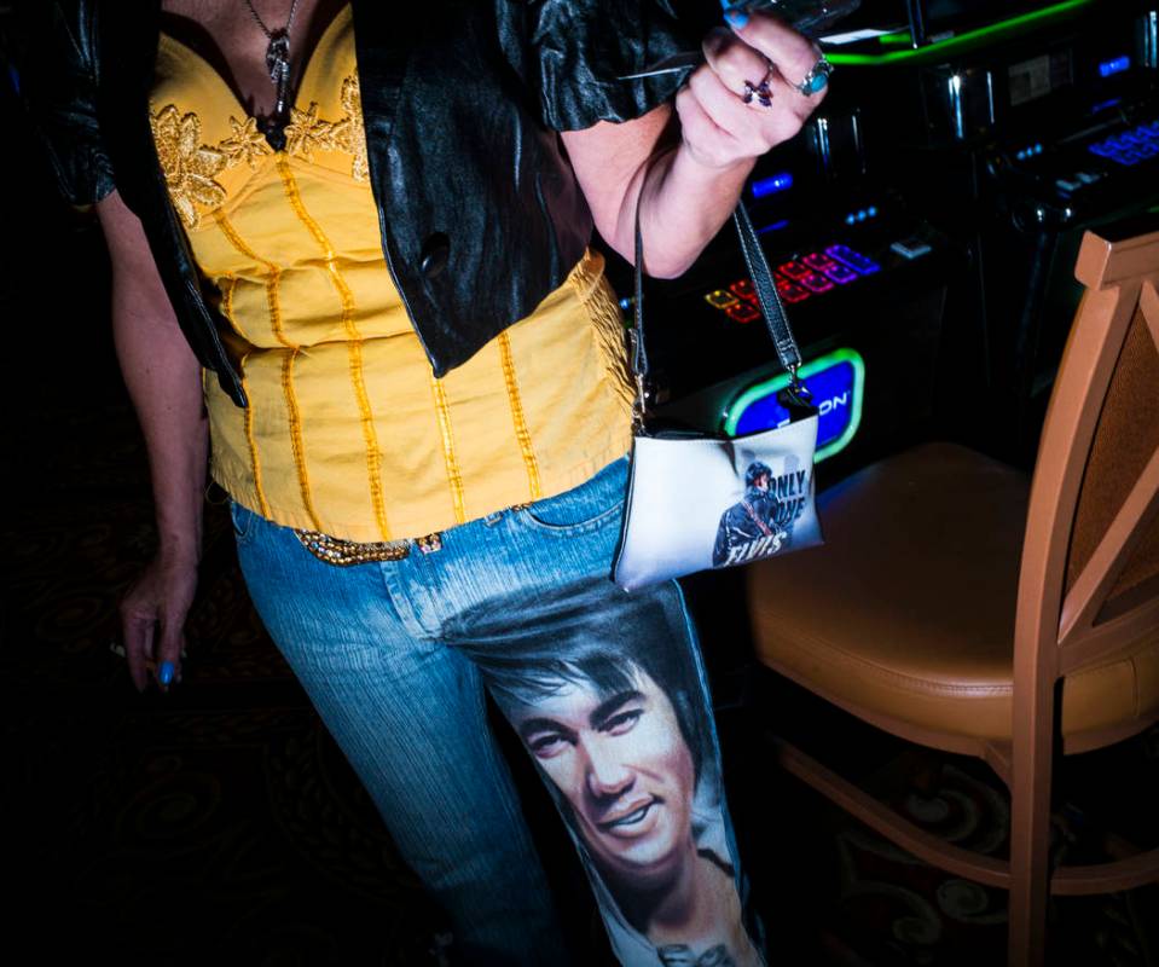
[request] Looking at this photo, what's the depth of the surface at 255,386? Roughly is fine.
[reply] around 1.5 m
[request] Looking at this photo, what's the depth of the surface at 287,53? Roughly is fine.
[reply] around 1.4 m
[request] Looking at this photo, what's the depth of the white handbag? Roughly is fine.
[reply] around 1.5 m
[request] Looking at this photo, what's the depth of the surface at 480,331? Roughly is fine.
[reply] around 1.4 m
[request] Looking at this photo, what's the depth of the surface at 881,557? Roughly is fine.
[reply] around 2.0 m
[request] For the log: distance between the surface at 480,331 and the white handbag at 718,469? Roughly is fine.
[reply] around 0.3 m
